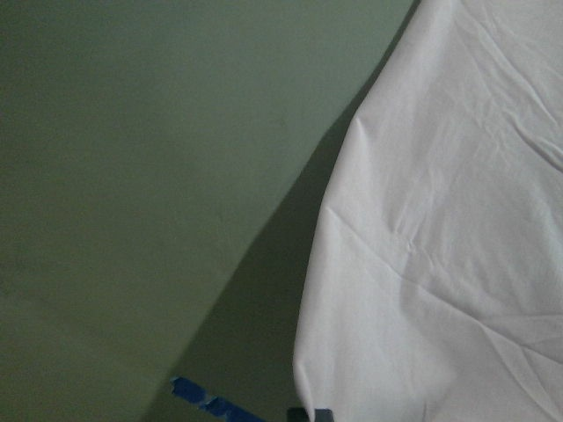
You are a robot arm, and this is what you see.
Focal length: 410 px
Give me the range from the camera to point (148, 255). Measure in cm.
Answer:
22.5 cm.
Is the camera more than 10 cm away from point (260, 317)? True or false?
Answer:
True.
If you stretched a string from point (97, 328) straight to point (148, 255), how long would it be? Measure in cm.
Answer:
4.6 cm.
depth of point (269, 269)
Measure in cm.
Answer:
23.4 cm.
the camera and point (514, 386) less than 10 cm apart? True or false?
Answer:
False.
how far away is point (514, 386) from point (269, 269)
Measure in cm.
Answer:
16.3 cm.
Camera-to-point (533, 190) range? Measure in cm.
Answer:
26.1 cm.
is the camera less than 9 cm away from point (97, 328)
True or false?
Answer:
False.
